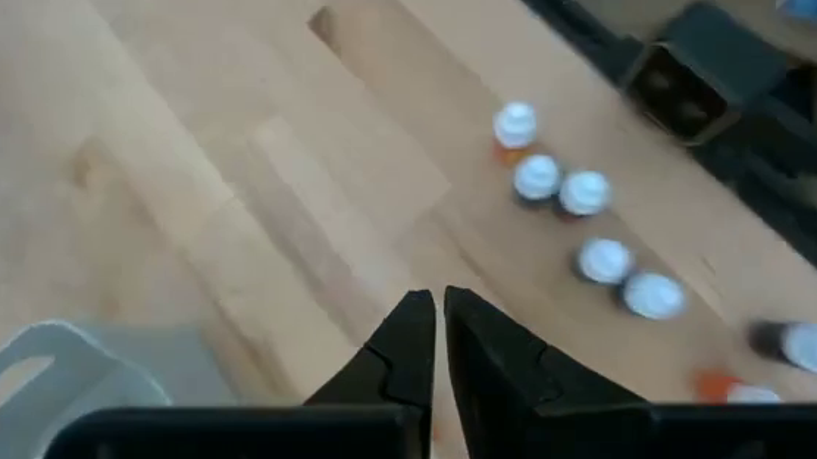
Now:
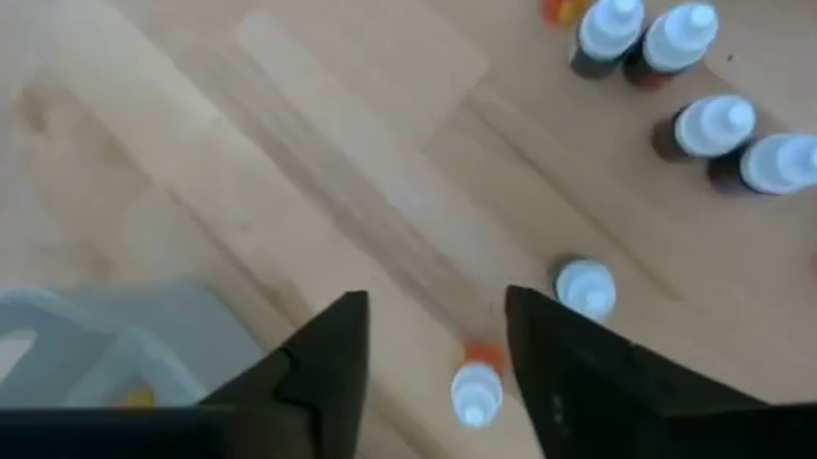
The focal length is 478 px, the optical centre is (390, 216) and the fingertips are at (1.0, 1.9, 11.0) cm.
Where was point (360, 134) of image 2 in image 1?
[345, 227]
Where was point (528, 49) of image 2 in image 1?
[479, 181]
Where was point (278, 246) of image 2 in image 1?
[263, 309]
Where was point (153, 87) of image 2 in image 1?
[182, 166]
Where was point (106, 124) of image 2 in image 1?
[138, 190]
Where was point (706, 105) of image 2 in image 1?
[596, 245]
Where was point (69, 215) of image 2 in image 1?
[91, 261]
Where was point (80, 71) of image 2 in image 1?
[124, 145]
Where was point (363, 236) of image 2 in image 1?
[334, 309]
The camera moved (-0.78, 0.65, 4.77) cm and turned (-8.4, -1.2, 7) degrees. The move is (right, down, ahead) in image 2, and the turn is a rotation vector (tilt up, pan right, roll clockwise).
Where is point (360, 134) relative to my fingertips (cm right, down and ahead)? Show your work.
Match in image 1: (345, 227)
Lens distortion: small
With the camera's turn undone = (345, 227) rotated by (8.4, 1.2, -7) degrees = (352, 162)
Parallax in y = 162 − 134 = 28 px
Pixels from centre = 162 − 216 = -54 px
Depth = (focal length × move down − pixels from centre × move ahead) ÷ parallax = (478 × 0.65 − (-54) × 4.77) ÷ 28 = (310.7 − (-257.58)) ÷ 28 = 568.28 ÷ 28 = 20.3 cm
Right of the camera = (x − centre x) × depth ÷ focal length = (360 − 390) × 20.3 ÷ 478 = -1.3 cm
Down from the camera = (y − centre y) × depth ÷ focal length = (134 − 216) × 20.3 ÷ 478 = -3.5 cm
Offset = (right, down, depth) − fingertips = (-1.3, -3.5, 20.3) − (1.0, 1.9, 11.0) = (-2.3, -5.4, 9.3) cm
Between the fingers? no
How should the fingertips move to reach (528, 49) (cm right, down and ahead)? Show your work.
Match in image 1: (479, 181)
Lens distortion: small
With the camera's turn undone = (479, 181) rotated by (8.4, 1.2, -7) degrees = (482, 98)
Parallax in y = 98 − 49 = 49 px
Pixels from centre = 98 − 216 = -118 px
Depth = (focal length × move down − pixels from centre × move ahead) ÷ parallax = (478 × 0.65 − (-118) × 4.77) ÷ 49 = (310.7 − (-562.86)) ÷ 49 = 873.56 ÷ 49 = 17.8 cm
Right of the camera = (x − centre x) × depth ÷ focal length = (528 − 390) × 17.8 ÷ 478 = 5.1 cm
Down from the camera = (y − centre y) × depth ÷ focal length = (49 − 216) × 17.8 ÷ 478 = -6.2 cm
Offset = (right, down, depth) − fingertips = (5.1, -6.2, 17.8) − (1.0, 1.9, 11.0) = (4.1, -8.1, 6.8) cm
Between the fingers? no
